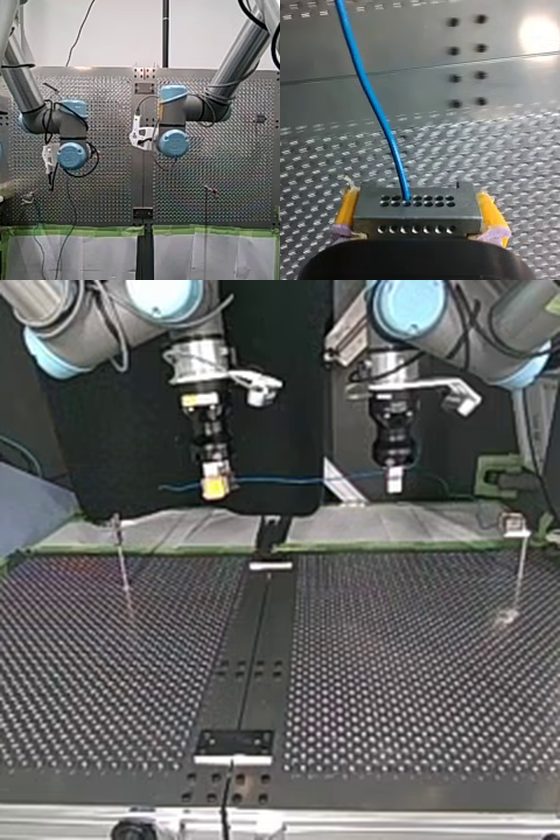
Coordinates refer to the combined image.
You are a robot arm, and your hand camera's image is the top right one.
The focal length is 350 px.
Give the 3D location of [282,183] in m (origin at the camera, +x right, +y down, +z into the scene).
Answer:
(-0.172, 0.055, 0.438)

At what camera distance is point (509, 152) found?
1.438 ft

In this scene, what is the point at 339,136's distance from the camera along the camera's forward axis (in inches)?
16.63

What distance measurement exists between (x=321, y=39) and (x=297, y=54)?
0.032m

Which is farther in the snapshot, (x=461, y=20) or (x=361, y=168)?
(x=361, y=168)

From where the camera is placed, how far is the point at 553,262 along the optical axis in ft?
1.598

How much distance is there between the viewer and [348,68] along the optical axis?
0.400 metres

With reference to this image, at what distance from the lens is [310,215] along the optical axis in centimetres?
45.1

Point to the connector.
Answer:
[418, 215]

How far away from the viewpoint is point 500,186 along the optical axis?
0.452 meters

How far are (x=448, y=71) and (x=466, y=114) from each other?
55 mm

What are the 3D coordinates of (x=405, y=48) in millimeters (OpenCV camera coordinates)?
(-16, -103, 397)

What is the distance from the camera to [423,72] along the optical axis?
0.405 meters

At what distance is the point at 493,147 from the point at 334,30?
9.09 inches

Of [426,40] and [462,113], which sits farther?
[462,113]

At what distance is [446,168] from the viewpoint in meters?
0.441

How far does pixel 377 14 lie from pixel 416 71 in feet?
0.245
